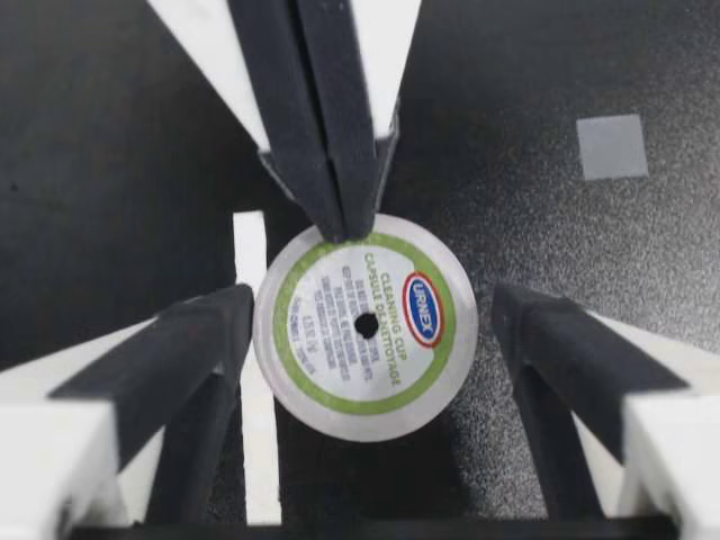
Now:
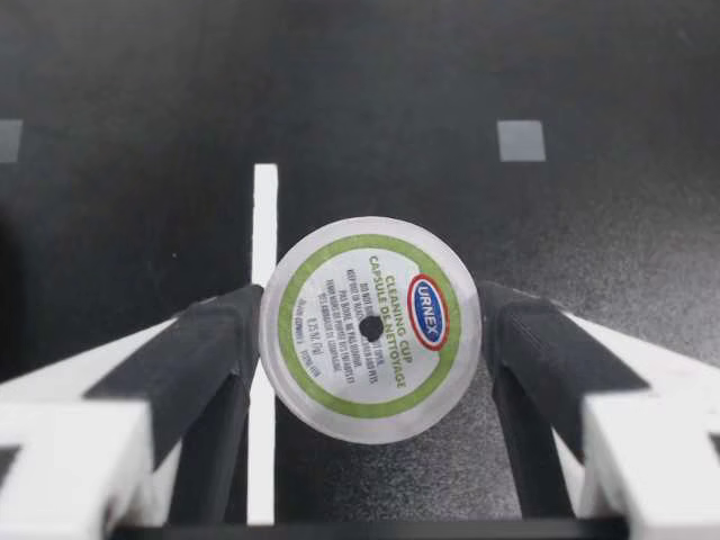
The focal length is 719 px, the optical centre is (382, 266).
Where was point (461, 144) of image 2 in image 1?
[525, 159]
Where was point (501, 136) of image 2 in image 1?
[582, 142]
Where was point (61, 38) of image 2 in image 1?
out of view
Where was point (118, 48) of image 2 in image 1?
[26, 54]
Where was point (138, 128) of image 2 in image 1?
[65, 173]
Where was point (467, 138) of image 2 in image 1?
[533, 150]
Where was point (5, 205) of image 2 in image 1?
out of view
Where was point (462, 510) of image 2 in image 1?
out of view
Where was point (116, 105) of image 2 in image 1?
[30, 140]
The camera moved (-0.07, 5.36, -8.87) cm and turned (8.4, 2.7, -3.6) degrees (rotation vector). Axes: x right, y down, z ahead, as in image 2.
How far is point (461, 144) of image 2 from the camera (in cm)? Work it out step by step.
Match in image 1: (525, 159)
Lens distortion: small
Corrected for the turn = (525, 159) rotated by (-8.4, -2.7, 3.6) degrees = (492, 274)
Shift in y = 274 - 144 = 130 px
Pixels from centre = 274 - 266 = 8 px
Depth = (focal length × move down - pixels from centre × move ahead) / shift = (719 × 5.36 - 8 × (-8.87)) / 130 = (3853.84 - (-70.96)) / 130 = 3924.8 / 130 = 30.2 cm
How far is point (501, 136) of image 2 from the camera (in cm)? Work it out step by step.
Match in image 1: (582, 142)
Lens distortion: small
Corrected for the turn = (582, 142) rotated by (-8.4, -2.7, 3.6) degrees = (547, 261)
Shift in y = 261 - 136 = 125 px
Pixels from centre = 261 - 266 = -5 px
Depth = (focal length × move down - pixels from centre × move ahead) / shift = (719 × 5.36 - (-5) × (-8.87)) / 125 = (3853.84 - 44.35) / 125 = 3809.49 / 125 = 30.5 cm
